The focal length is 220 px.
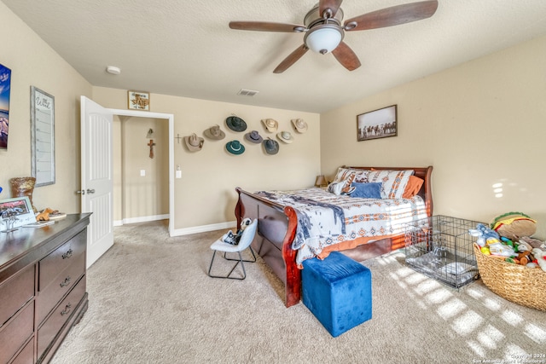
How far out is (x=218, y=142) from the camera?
13.2 feet

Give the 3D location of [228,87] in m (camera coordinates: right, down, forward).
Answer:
(-0.68, -1.43, 3.27)

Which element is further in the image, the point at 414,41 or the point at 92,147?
the point at 92,147

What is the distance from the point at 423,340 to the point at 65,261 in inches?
97.6

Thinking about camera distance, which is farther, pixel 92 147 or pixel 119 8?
pixel 92 147

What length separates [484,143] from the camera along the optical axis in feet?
8.05

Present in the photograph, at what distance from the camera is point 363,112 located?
3.90 metres

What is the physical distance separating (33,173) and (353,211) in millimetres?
3040

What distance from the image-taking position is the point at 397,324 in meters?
1.61

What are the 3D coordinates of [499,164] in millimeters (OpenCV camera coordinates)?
(2453, -194, 2340)

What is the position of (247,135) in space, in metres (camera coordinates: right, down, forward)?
(-0.49, -0.91, 4.17)

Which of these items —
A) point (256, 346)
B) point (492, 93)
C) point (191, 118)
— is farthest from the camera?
point (191, 118)

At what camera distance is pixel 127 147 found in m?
4.58

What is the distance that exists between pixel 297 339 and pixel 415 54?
2968 millimetres

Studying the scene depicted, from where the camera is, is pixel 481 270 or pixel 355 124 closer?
pixel 481 270

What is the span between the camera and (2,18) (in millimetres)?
1612

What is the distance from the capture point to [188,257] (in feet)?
9.31

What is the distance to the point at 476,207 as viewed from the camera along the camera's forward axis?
8.38 feet

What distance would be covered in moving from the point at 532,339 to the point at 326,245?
1447 mm

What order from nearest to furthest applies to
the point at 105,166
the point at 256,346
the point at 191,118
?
the point at 256,346
the point at 105,166
the point at 191,118

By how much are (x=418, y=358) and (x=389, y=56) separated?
8.97 ft

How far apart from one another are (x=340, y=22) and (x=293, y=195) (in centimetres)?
209

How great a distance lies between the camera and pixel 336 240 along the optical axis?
7.05ft
